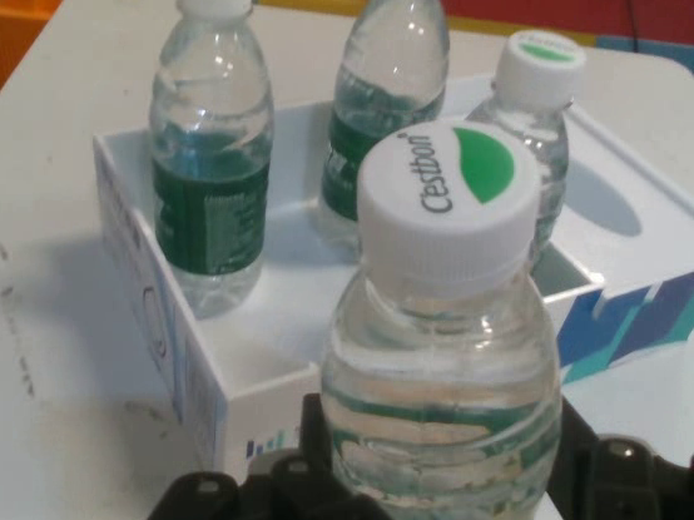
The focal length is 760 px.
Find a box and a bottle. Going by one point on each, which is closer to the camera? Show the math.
Box: pixel (238, 369), depth: about 40.4 cm
Bottle: pixel (211, 115), depth: about 34.1 cm
Comparison: 34.1 < 40.4
Closer to the camera: bottle
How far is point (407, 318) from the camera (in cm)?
14.2
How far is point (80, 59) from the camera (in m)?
0.617
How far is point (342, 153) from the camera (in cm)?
42.9
